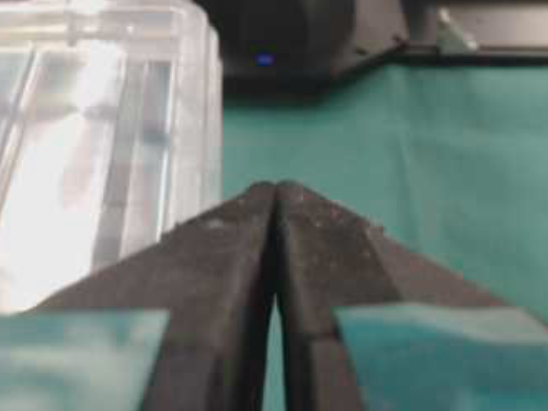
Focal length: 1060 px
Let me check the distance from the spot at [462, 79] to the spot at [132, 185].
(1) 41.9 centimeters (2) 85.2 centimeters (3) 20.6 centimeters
1

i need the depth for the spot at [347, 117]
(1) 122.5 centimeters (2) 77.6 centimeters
2

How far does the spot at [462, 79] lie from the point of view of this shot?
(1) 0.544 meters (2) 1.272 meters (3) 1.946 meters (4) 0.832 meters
4

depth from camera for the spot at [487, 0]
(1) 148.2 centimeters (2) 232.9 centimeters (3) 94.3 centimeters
3

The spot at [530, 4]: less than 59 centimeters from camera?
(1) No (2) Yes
1

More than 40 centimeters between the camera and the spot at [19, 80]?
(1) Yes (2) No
1

